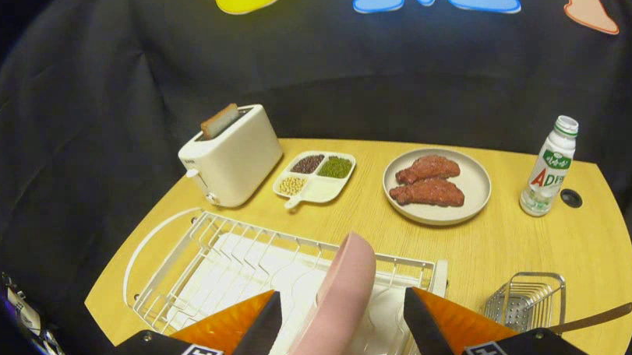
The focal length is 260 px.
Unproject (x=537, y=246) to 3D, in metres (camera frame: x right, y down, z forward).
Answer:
(0.340, 0.118, 0.271)

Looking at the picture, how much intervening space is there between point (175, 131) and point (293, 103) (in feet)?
2.101

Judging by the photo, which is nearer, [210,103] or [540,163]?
[540,163]

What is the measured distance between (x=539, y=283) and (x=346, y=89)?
60.7 cm

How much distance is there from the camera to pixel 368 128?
2.149 feet

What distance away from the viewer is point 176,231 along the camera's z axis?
0.522 meters

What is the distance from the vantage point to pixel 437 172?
458 millimetres

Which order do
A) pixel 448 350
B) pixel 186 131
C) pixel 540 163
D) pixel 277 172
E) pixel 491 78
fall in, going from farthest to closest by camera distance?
1. pixel 186 131
2. pixel 277 172
3. pixel 491 78
4. pixel 540 163
5. pixel 448 350

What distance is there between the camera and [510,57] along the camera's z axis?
364 mm

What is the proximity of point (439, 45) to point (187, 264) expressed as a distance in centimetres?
72.4

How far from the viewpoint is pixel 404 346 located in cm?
22.1

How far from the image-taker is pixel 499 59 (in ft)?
1.249

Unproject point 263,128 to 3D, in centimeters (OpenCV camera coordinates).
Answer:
(-12.8, -13.6, 59.3)

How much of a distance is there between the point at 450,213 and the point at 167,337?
0.420 meters

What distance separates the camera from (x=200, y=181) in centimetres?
50.2

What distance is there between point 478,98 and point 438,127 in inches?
5.21

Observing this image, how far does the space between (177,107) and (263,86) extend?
0.485 metres

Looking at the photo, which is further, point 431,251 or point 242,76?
point 242,76

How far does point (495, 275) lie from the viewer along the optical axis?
0.263m

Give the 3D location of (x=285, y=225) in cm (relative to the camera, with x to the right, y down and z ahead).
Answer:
(-5.8, 10.1, 46.4)

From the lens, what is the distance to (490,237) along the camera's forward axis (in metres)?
0.320

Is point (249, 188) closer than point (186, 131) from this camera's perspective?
Yes

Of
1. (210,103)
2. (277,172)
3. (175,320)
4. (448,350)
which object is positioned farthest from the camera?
(210,103)
